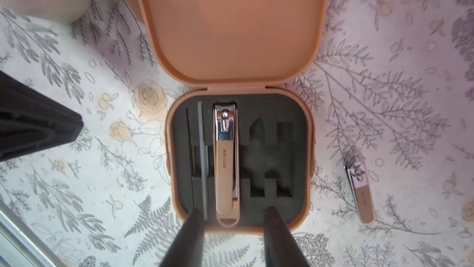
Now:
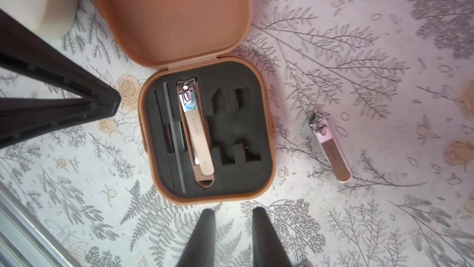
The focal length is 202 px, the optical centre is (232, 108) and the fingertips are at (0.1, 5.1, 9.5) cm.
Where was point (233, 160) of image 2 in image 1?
[262, 193]
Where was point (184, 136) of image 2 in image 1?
[212, 162]
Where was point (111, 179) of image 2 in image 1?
[118, 190]
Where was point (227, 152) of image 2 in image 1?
[256, 182]
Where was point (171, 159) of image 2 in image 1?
[195, 183]
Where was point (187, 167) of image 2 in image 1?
[211, 193]
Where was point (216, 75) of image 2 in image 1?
[259, 105]
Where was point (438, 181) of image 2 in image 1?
[452, 233]
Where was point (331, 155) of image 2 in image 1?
[361, 199]
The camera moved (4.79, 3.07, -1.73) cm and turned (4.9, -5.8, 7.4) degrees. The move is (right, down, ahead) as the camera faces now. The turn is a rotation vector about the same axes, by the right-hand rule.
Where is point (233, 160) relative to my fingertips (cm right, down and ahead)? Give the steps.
Match in image 1: (262, 193)
Lens distortion: small
With the camera's turn undone = (262, 193) rotated by (-4.9, 5.8, -7.4) degrees = (298, 210)
Shift in x = 298 − 233 = 65 px
Pixels from centre = 298 − 232 = 66 px
Depth = (focal length × move right − pixels from centre × move ahead) ÷ shift = (202 × 4.79 − 66 × (-1.73)) ÷ 65 = (967.58 − (-114.18)) ÷ 65 = 1081.76 ÷ 65 = 16.6 cm
Right of the camera ≈ 0.1 cm
Down from the camera ≈ 4.0 cm
Offset = (right, down, depth) − fingertips = (0.1, 4.0, 16.6) − (0.1, 5.1, 9.5) = (0.0, -1.1, 7.1) cm
If I closed now, would that point be between the fingertips? no
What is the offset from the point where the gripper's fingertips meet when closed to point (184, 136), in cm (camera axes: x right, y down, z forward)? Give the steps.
Match in image 1: (212, 162)
Lens distortion: small
With the camera's turn undone = (212, 162) rotated by (-4.9, 5.8, -7.4) degrees = (241, 182)
Shift in x = 241 − 184 = 57 px
Pixels from centre = 241 − 232 = 9 px
Depth = (focal length × move right − pixels from centre × move ahead) ÷ shift = (202 × 4.79 − 9 × (-1.73)) ÷ 57 = (967.58 − (-15.57)) ÷ 57 = 983.15 ÷ 57 = 17.2 cm
Right of the camera = (x − centre x) × depth ÷ focal length = (184 − 232) × 17.2 ÷ 202 = -4.1 cm
Down from the camera = (y − centre y) × depth ÷ focal length = (136 − 108) × 17.2 ÷ 202 = 2.4 cm
Offset = (right, down, depth) − fingertips = (-4.1, 2.4, 17.2) − (0.1, 5.1, 9.5) = (-4.2, -2.7, 7.7) cm
If I closed now, would that point be between the fingertips? no
